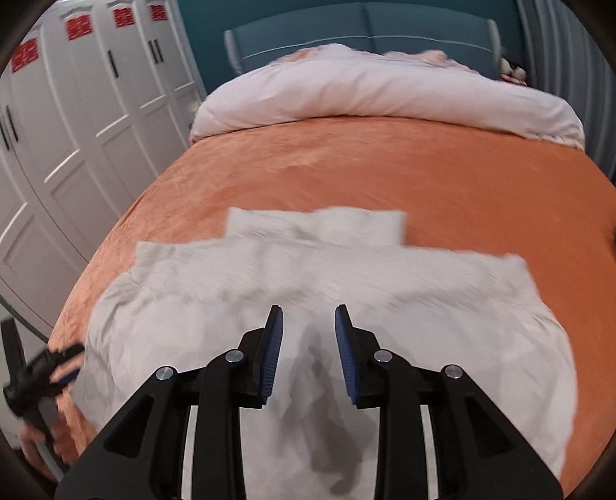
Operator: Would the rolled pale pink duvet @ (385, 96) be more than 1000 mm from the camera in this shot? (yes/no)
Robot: No.
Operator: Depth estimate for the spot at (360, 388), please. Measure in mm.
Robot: Roughly 67 mm.
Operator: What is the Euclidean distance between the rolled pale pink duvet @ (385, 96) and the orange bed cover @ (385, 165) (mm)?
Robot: Roughly 343 mm.
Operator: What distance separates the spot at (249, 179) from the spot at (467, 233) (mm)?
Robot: Roughly 435 mm.
